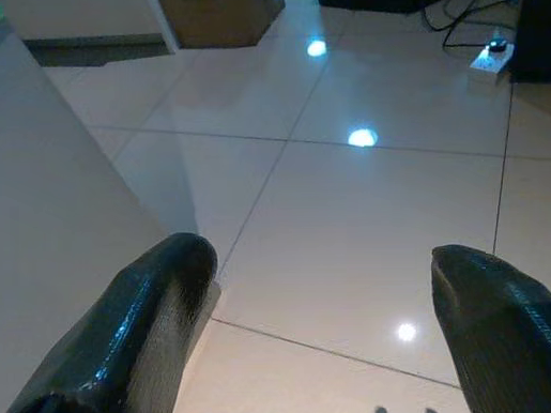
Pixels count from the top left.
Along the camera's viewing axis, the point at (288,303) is 86.0 centimetres out.
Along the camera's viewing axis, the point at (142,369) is 6.4 centimetres out.
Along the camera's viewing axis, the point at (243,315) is 86.8 centimetres out.
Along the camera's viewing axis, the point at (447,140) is 100.9 centimetres out.
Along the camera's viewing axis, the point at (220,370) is 81.1 centimetres out.
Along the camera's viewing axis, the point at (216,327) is 86.6 centimetres out.
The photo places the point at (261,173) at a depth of 109.5 centimetres.
